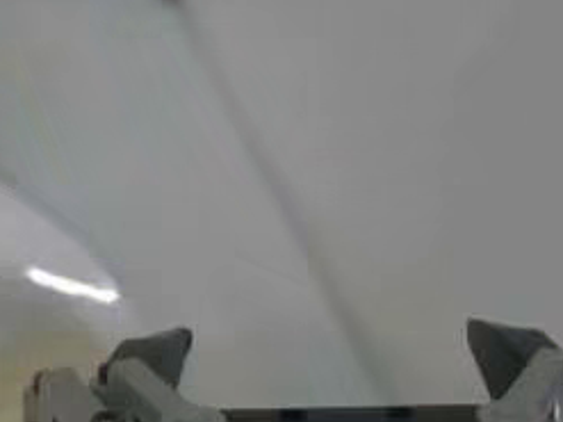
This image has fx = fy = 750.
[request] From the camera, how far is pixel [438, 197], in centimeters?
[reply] ~48.6 centimeters.
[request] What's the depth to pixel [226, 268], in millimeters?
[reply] ~496 millimeters.
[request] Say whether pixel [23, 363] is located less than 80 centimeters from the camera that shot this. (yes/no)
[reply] Yes.
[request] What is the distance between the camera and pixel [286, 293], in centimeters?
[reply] ~52.6 centimeters.
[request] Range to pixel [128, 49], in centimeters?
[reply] ~53.9 centimeters.
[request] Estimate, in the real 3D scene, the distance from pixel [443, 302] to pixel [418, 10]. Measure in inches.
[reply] ~7.5 inches.
